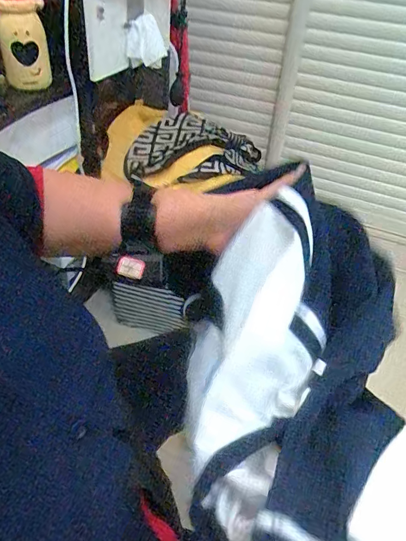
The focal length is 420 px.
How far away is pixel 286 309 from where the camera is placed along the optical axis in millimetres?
391

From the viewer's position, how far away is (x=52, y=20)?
83.7 centimetres

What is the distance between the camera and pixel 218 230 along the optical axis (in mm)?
436

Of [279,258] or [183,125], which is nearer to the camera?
[279,258]

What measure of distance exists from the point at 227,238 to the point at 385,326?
174 mm

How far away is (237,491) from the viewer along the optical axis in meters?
0.312

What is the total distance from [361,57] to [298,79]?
119.2cm

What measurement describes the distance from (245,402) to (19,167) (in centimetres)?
31.3

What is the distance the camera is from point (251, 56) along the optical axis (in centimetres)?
124.6

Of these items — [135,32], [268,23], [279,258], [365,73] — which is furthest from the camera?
[268,23]

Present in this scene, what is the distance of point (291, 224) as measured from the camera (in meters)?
0.391

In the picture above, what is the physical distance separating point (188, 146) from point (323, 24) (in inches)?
19.40

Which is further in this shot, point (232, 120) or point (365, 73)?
point (232, 120)

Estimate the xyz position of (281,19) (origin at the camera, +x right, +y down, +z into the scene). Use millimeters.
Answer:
(220, -700, 1166)

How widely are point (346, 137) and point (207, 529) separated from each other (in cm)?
34.9

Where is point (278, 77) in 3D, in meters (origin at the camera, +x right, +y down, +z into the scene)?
(0.235, -0.605, 1.309)

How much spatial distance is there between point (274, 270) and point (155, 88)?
33.71 inches

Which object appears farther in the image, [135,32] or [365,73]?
[135,32]

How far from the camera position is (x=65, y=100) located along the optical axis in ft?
3.021

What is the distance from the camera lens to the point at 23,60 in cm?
83.3

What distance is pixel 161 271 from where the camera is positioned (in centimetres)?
45.1

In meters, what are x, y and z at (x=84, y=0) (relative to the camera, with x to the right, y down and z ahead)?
(-0.243, -0.556, 0.861)

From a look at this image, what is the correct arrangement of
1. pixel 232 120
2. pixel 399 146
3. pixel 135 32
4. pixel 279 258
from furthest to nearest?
pixel 232 120 → pixel 399 146 → pixel 135 32 → pixel 279 258
